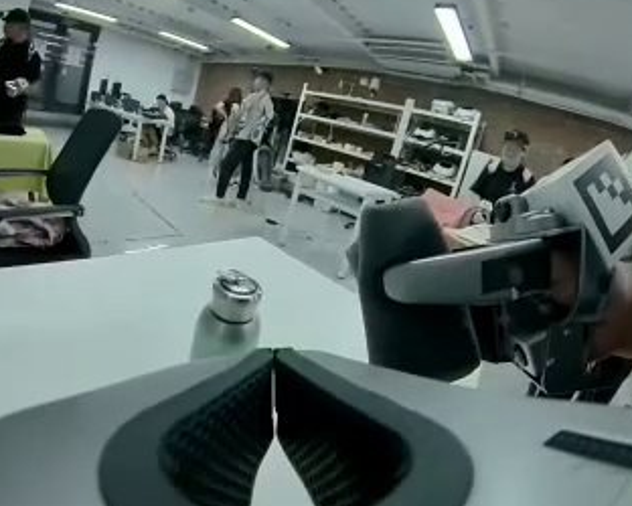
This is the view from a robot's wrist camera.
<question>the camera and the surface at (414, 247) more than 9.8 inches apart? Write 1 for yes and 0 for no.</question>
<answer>0</answer>
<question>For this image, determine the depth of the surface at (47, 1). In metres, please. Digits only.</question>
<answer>2.83</answer>
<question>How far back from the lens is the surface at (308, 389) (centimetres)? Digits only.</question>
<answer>9</answer>
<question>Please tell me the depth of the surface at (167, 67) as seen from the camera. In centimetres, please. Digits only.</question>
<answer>432</answer>
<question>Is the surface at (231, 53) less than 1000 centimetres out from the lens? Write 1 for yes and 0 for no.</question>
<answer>1</answer>
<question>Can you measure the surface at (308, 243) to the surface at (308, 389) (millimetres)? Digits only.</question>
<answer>3133</answer>
